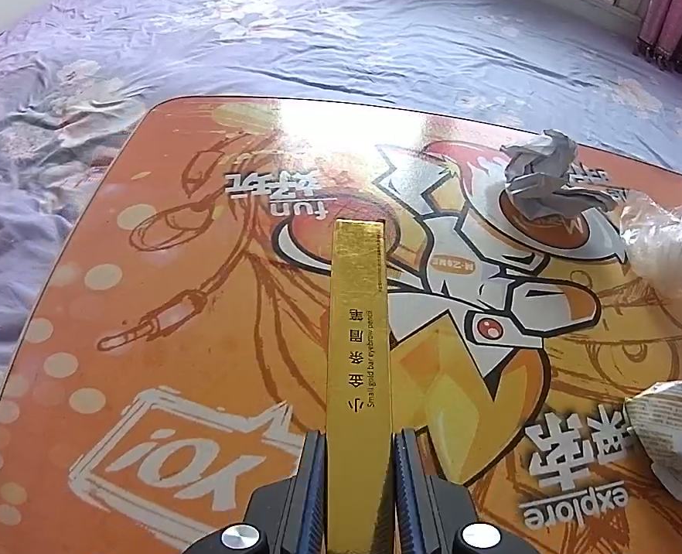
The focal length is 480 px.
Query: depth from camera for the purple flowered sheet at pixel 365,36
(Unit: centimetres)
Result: ~104.8cm
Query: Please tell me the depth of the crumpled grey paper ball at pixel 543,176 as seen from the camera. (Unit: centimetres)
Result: ~25.0cm
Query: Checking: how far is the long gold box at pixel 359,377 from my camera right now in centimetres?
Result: ~12.4cm
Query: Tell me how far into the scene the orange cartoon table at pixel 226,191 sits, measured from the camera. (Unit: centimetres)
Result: ~26.8cm
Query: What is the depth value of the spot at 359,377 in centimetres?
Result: ~12.4cm
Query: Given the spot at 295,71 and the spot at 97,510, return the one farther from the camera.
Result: The spot at 295,71
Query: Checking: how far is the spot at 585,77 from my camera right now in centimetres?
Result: ~110.4cm
